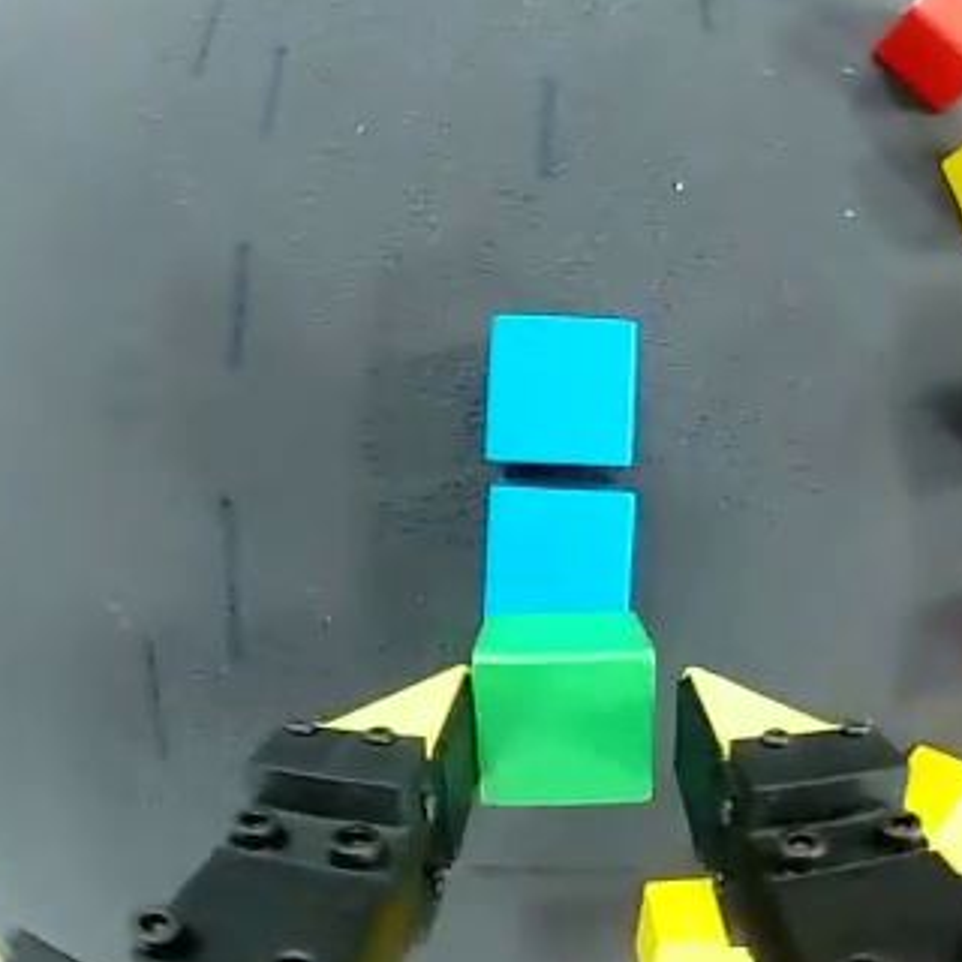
Operator: If you walked around to the far side and faced the camera, would the green cube near (563,680) be on your right or left relative to the red cube near (945,46)?
Robot: Right.
Operator: Approaching the small light-blue plastic-looking cube near (557,371) to sweep it apart from the red cube near (945,46): come at it from the right or left, in camera terms?
Robot: Right.
